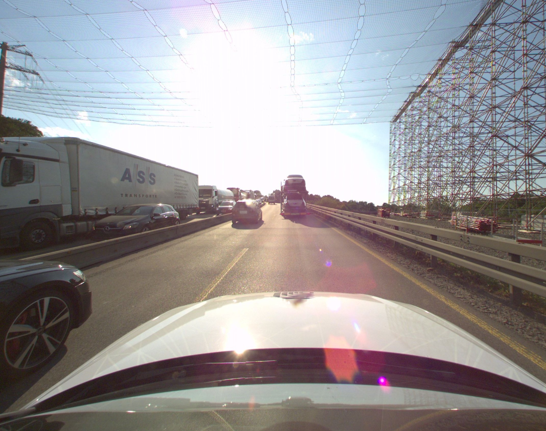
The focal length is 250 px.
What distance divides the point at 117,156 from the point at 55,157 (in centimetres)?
326

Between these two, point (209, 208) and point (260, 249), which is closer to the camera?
point (260, 249)

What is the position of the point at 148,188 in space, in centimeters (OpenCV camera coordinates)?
(-730, -161, 1507)

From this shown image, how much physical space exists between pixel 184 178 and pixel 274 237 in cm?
1280

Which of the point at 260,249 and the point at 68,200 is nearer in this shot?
the point at 260,249

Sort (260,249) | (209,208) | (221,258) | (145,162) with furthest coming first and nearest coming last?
(209,208) → (145,162) → (260,249) → (221,258)

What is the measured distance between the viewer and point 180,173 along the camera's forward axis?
64.7ft

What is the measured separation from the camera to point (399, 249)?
7.26 m

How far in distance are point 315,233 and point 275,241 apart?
2.47m

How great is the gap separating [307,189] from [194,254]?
49.9ft

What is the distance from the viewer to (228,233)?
11656 mm

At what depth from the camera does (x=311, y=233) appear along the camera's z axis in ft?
37.7

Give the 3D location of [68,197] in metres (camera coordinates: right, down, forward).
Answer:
(-7.59, -0.70, 9.80)

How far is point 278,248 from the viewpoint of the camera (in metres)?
7.90

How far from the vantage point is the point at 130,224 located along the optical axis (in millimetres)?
9502

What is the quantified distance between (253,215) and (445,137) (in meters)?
21.1

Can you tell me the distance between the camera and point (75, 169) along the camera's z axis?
1013cm

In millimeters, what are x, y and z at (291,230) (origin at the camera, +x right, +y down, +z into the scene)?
(998, 744, 12692)

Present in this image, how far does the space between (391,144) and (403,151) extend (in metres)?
3.39

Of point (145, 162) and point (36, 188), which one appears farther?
point (145, 162)

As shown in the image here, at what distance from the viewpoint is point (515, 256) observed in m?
3.41

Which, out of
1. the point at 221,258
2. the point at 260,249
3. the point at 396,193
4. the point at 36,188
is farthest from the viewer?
the point at 396,193

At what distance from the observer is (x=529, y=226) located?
42.2 ft
